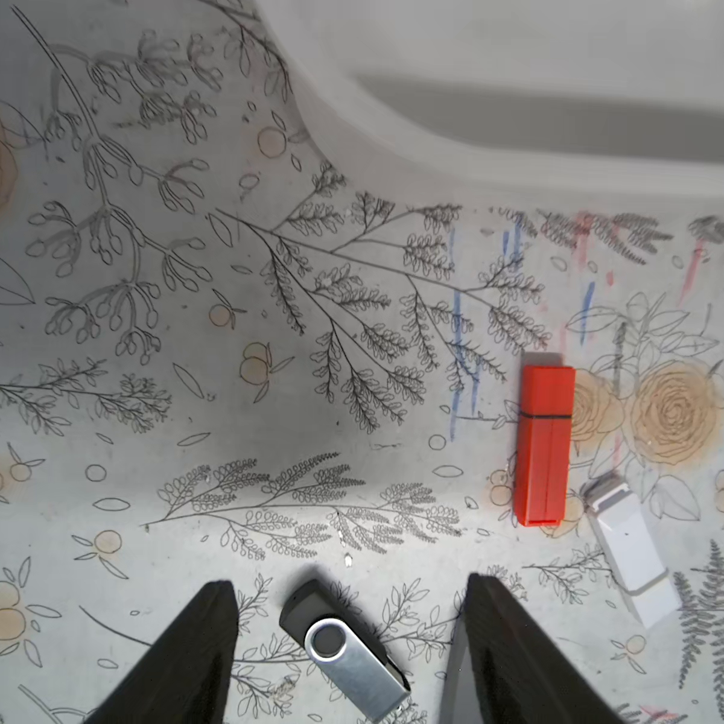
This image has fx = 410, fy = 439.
measured fingertip distance to the white drive at (632, 551): 12.8 centimetres
lateral correction for the red drive at (544, 438): right
forward distance from the gripper tips along the gripper's axis to the red drive at (544, 438): 5.5 centimetres
the silver swivel cover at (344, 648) fingertip range: 6.3 centimetres
